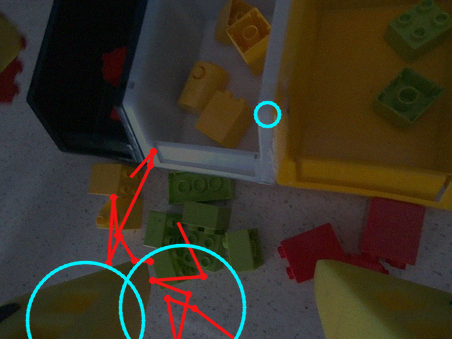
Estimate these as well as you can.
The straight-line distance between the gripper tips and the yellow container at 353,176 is 0.130 m.
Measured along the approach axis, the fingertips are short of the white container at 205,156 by 0.141 m.
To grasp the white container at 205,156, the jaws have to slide left.
